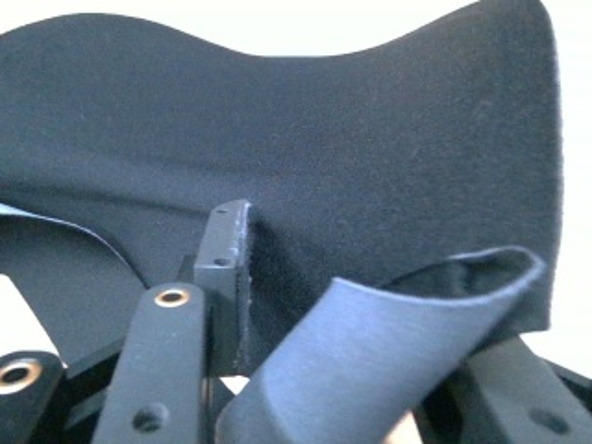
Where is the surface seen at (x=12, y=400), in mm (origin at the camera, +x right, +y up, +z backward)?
(-36, -23, -48)

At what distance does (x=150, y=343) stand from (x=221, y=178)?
99mm

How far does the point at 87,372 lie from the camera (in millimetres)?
59

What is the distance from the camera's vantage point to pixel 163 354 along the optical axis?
0.055 metres

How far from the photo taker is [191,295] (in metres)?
0.069

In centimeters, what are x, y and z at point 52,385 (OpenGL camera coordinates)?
(-3.3, -2.2, -5.1)

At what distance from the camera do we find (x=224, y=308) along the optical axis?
7.6cm

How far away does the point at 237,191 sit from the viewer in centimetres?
14.4

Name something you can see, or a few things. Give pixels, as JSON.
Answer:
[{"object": "dark fabric", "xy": [285, 139]}]

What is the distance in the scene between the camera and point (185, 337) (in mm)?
59

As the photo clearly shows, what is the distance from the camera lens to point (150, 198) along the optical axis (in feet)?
0.486

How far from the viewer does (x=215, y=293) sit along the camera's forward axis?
76mm
